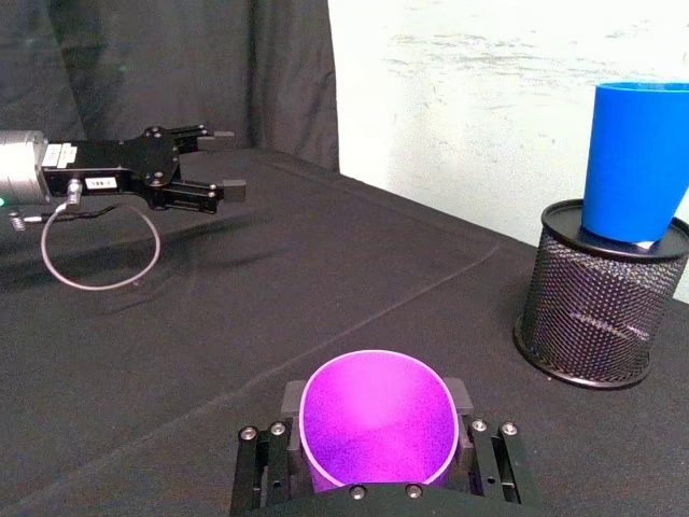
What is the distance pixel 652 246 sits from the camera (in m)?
0.24

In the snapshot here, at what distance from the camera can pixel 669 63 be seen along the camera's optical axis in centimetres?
52.5

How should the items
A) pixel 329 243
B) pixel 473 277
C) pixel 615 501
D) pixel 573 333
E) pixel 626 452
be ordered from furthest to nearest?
pixel 329 243 > pixel 473 277 > pixel 573 333 > pixel 626 452 > pixel 615 501

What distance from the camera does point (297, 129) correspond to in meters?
0.90

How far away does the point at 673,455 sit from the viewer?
22.9 cm

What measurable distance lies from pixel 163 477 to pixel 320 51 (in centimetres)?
82.9

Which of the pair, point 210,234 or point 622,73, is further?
point 622,73

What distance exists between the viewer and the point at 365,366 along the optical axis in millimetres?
163

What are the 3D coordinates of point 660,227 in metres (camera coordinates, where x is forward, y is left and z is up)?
(0.237, -0.179, 0.018)

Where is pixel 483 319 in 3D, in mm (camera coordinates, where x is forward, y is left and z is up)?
(340, -113, -48)

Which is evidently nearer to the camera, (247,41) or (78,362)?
(78,362)

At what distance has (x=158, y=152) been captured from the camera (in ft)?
1.16

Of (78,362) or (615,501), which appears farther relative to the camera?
(78,362)

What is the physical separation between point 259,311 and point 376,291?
104 mm

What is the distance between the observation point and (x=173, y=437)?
9.64 inches

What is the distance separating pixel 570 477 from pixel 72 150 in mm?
407

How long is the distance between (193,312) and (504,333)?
25.2 cm

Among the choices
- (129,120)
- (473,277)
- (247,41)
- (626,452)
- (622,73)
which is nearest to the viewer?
(626,452)

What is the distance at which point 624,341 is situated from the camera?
0.26 metres

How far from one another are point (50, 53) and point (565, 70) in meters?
0.77

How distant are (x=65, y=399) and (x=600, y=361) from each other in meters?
0.34

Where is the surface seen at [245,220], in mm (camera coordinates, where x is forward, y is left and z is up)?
(531, 122, 49)

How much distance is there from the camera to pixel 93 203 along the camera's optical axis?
23.29 inches
